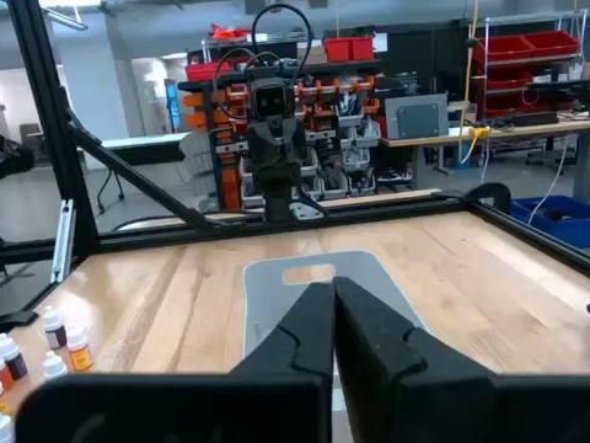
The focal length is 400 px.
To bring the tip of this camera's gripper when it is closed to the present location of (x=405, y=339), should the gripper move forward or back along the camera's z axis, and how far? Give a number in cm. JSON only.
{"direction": "back", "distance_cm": 4.1}

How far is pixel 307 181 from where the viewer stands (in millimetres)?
2298

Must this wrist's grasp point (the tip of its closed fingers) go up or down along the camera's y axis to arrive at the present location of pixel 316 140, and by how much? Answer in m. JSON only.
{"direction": "up", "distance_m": 0.457}

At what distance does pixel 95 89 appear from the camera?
4.43 metres

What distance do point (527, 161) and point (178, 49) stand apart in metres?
3.91

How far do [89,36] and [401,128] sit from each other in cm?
383.7

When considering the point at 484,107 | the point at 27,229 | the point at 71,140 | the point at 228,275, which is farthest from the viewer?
the point at 484,107

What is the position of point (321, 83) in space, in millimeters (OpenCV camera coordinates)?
(141, -738, 2137)

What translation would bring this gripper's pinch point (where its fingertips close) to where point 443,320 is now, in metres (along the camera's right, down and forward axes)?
(0.150, 0.088, 0.322)

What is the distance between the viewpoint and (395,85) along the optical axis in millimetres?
2309

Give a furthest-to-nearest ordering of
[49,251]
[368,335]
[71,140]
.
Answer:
[49,251] → [71,140] → [368,335]

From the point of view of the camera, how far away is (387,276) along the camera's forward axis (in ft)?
1.20

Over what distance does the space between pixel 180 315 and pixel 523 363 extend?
37.2 centimetres

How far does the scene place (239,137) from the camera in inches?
93.78

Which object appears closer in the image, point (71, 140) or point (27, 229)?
point (71, 140)

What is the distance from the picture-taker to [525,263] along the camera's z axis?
0.54 metres

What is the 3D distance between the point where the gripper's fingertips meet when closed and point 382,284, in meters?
0.28

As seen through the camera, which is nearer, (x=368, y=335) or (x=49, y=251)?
(x=368, y=335)

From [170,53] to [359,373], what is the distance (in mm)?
4967

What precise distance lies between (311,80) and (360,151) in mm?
467

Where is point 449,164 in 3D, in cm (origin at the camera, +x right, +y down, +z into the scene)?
(140.5, -52.0, 364.2)

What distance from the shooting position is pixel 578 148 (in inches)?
103.11

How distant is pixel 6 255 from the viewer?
72.4 centimetres

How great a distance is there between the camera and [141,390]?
0.04 metres

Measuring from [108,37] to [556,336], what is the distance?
198.88 inches

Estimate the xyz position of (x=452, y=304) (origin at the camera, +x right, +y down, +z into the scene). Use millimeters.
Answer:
(182, 96, 459)

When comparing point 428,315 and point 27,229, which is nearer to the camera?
point 428,315
